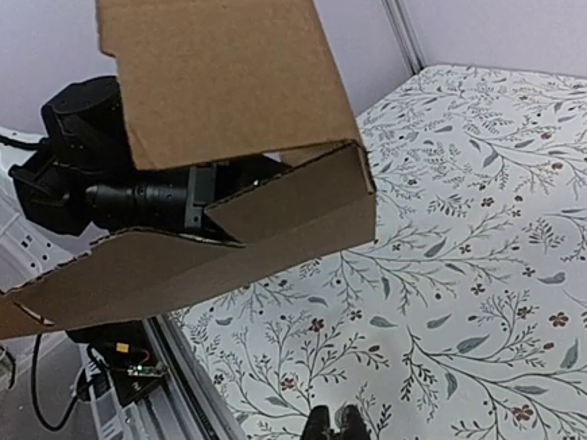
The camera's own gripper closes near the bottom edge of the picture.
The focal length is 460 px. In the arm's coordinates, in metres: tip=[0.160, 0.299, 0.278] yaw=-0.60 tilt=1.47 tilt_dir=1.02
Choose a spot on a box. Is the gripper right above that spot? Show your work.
Box: at (211, 30)
Spot straight below the gripper: (333, 423)
Gap right in the image ~ 0.005 m, after correcting for the viewing angle (in raw pixels, the point is left of the landing spot)
Gap up in the image ~ 0.052 m
Image right, in the arm's axes = (cos(yaw), sin(yaw)) = (cos(-0.60), sin(-0.60)) = (0.825, -0.565)
Image up, in the arm's axes = (-sin(yaw), cos(yaw)) = (0.565, 0.825)
Move = gap right * image right + gap up * image up = 0.005 * (0.825, -0.565) + 0.052 * (0.565, 0.825) = (0.034, 0.040) m
Goal = tip + move = (0.160, 0.299) + (0.034, 0.040) = (0.194, 0.339) m
Length of the move = sqrt(0.034**2 + 0.040**2) = 0.052 m
Lined up (within 0.02 m)? 0.052 >= 0.02, so no
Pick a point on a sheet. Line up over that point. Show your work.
Sheet: at (540, 334)
Spot straight below the gripper: (333, 423)
Gap right in the image ~ 0.086 m
Gap up in the image ~ 0.192 m
Image right, in the arm's axes = (cos(yaw), sin(yaw)) = (cos(-0.60), sin(-0.60)) = (0.825, -0.565)
Image up, in the arm's axes = (-sin(yaw), cos(yaw)) = (0.565, 0.825)
Move = gap right * image right + gap up * image up = 0.086 * (0.825, -0.565) + 0.192 * (0.565, 0.825) = (0.179, 0.110) m
Goal = tip + move = (0.160, 0.299) + (0.179, 0.110) = (0.339, 0.409) m
Length of the move = sqrt(0.179**2 + 0.110**2) = 0.210 m
Already lined up (within 0.02 m)? 0.210 >= 0.02, so no
